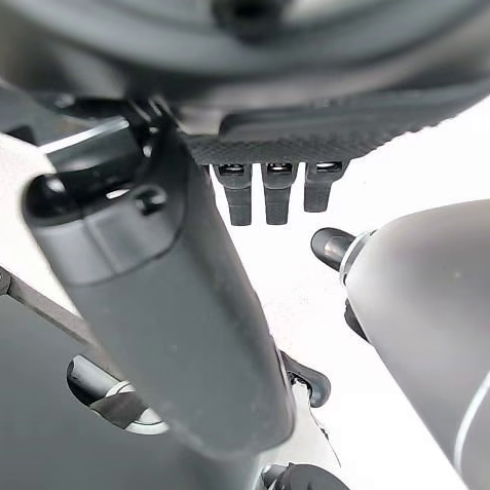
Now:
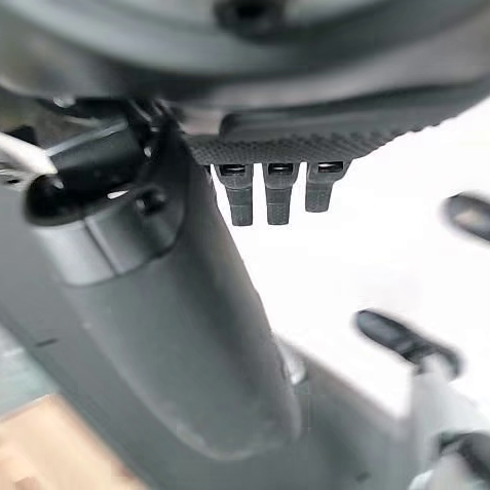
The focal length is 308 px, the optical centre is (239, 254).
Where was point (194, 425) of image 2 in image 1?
on the gripper
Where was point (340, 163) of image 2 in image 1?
on the gripper
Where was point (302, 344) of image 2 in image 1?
hidden
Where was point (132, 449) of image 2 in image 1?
out of view
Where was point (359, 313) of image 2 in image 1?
hidden
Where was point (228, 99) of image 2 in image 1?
on the gripper
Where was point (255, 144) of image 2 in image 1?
on the gripper
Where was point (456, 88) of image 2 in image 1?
on the gripper
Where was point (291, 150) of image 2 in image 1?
on the gripper
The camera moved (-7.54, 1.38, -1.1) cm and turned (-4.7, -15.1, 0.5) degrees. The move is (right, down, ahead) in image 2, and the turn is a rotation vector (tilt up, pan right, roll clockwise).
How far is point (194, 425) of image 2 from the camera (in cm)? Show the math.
Same point in image 1: it moves with the camera, so can't triangulate
Depth ~ 8.2 cm
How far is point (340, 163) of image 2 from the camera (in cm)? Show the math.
Same point in image 1: it moves with the camera, so can't triangulate
Depth ~ 12.5 cm
